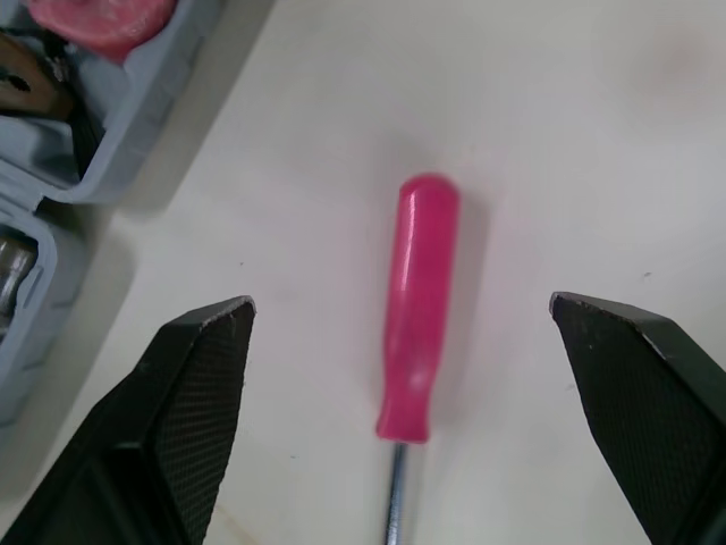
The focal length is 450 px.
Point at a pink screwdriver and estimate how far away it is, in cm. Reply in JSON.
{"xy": [419, 308], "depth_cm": 14.6}
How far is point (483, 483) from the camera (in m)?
0.143
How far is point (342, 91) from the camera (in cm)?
15.6
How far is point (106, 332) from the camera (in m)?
0.163
